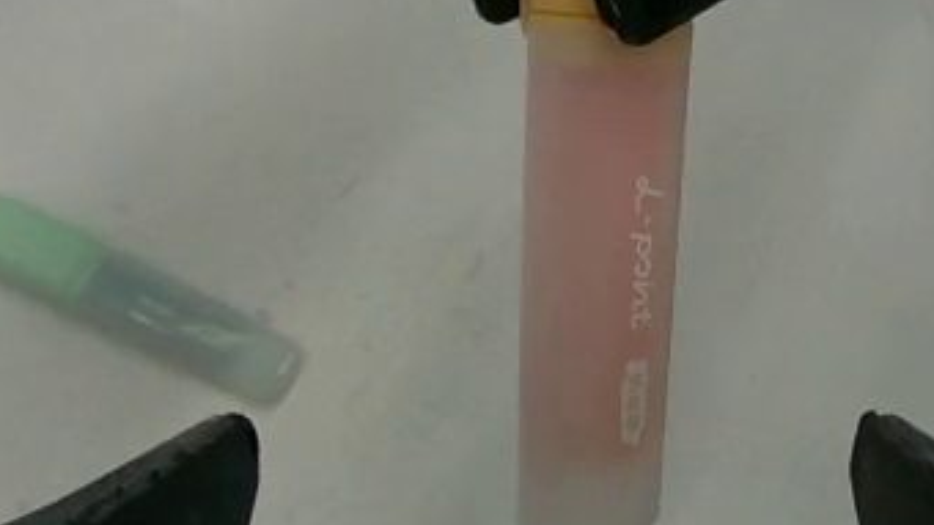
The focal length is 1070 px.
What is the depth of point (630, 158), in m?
0.137
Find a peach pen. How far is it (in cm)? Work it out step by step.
Pixel: (602, 97)
Edges: (529, 117), (683, 118)
Span in pixels = √((683 − 529)² + (118 − 117)²) = 154 px
True span ≈ 2.0 cm
Distance = focal length × true span / span in pixels = 1070 × 2.0 / 154 = 13.9 cm
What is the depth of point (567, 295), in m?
0.142
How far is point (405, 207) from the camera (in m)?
0.422
